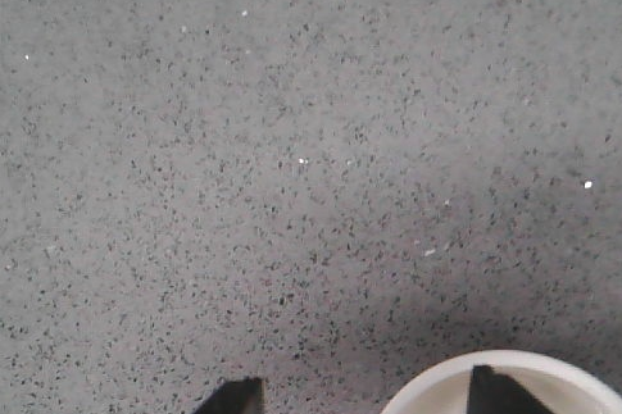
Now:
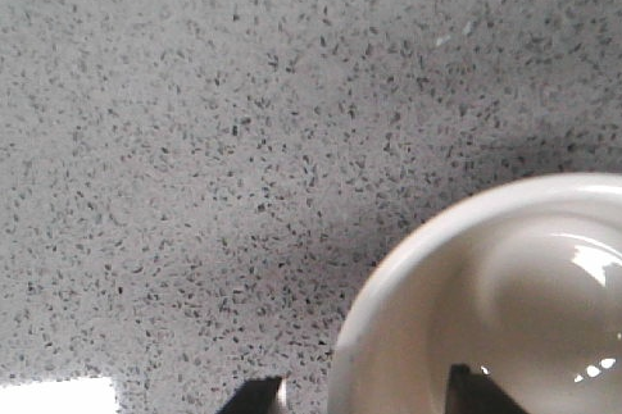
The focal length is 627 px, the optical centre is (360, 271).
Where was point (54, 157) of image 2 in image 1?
[144, 312]
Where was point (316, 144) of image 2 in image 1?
[339, 314]
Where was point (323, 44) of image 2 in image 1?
[349, 248]
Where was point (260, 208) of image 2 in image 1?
[296, 357]
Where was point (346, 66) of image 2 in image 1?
[364, 263]
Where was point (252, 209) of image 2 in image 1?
[289, 358]
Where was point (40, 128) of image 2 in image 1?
[136, 291]
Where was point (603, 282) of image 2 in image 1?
out of view
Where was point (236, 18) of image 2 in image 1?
[289, 227]
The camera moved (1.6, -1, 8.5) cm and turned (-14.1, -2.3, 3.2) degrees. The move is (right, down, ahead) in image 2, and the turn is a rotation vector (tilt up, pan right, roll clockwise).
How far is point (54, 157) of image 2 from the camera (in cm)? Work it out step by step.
Match in image 1: (144, 312)
Lens distortion: small
Without the rotation = (144, 312) rotated by (14.1, 2.3, -3.2) degrees = (168, 168)
Shift in x = 168 - 54 = 114 px
Pixels from centre = 168 - 360 = -192 px
Depth = (focal length * move right - pixels from centre * move ahead) / shift = (627 * 1.6 - (-192) * 8.5) / 114 = (1003.2 - (-1632)) / 114 = 2635.2 / 114 = 23.1 cm
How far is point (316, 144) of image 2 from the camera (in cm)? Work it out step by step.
Match in image 1: (339, 314)
Lens distortion: small
Without the rotation = (339, 314) rotated by (14.1, 2.3, -3.2) degrees = (362, 159)
Shift in x = 362 - 316 = 46 px
Pixels from centre = 362 - 360 = 2 px
Depth = (focal length * move right - pixels from centre * move ahead) / shift = (627 * 1.6 - 2 * 8.5) / 46 = (1003.2 - 17) / 46 = 986.2 / 46 = 21.4 cm
